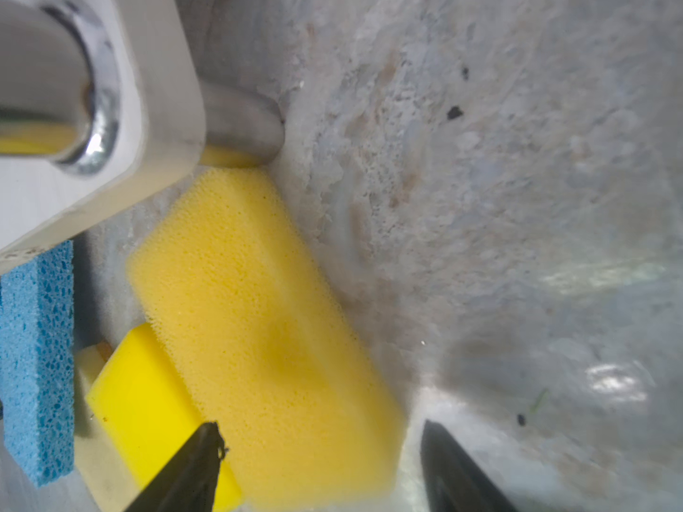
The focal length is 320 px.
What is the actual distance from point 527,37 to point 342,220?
6.9 centimetres

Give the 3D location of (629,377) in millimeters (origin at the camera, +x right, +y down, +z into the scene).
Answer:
(78, 31, 92)

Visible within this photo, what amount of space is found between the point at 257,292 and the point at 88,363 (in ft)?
0.488

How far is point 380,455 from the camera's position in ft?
0.321

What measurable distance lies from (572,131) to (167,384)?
0.164 m

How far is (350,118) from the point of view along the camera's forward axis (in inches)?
4.19

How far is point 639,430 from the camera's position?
0.307 feet

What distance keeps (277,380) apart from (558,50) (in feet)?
0.386

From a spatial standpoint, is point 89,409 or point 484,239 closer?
point 484,239

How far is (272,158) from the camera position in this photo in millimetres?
118

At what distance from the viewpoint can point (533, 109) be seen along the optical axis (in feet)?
0.290

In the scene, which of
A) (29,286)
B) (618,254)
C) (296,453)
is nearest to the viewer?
(618,254)

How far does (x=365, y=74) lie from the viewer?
0.334 ft

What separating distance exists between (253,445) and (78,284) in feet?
0.509

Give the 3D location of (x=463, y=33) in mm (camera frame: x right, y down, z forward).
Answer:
(33, -57, 91)

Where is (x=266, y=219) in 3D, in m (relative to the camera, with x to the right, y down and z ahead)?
(-0.026, -0.011, 0.105)

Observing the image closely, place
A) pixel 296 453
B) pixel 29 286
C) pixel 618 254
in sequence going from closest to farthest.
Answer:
1. pixel 618 254
2. pixel 296 453
3. pixel 29 286

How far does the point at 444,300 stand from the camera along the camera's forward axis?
10.7cm

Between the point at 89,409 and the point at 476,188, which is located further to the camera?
the point at 89,409

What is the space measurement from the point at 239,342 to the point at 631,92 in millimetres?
126

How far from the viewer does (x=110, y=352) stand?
7.28 inches

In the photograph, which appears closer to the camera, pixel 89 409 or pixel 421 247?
pixel 421 247

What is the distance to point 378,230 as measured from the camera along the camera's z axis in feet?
0.362
